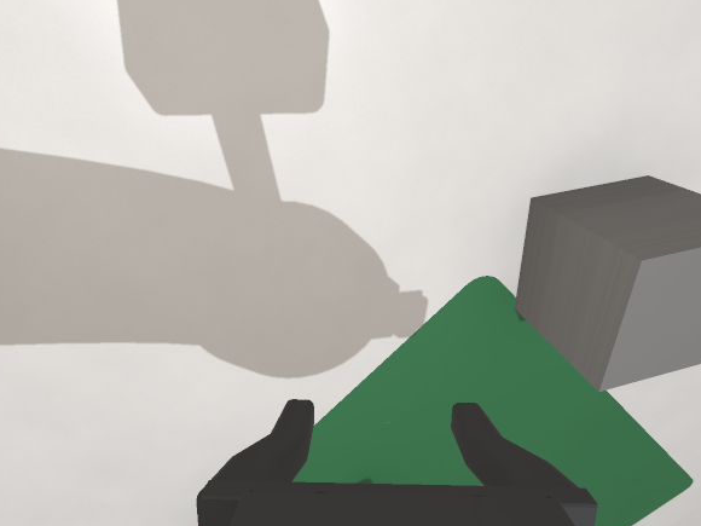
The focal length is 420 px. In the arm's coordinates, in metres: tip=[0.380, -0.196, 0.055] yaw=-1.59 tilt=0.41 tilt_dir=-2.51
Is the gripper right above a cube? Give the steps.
Cube: pixel (631, 278)
Going straight down, the gripper lands at: (345, 319)
Offset right in the image: about 0.083 m
Offset up in the image: about 0.045 m
Image right, in the arm's axes = (cos(yaw), sin(yaw)) = (cos(-1.59), sin(-1.59)) = (-0.019, -1.000)
Image up, in the arm's axes = (-sin(yaw), cos(yaw)) = (1.000, -0.019)
Move = offset right * image right + offset up * image up = 0.083 * (-0.019, -1.000) + 0.045 * (1.000, -0.019) = (0.043, -0.084) m
Target = tip + move = (0.380, -0.196) + (0.043, -0.084) = (0.423, -0.280) m
Length of the move = sqrt(0.043^2 + (-0.084)^2) = 0.094 m
Lined up (within 0.02 m)? 0.094 >= 0.02, so no
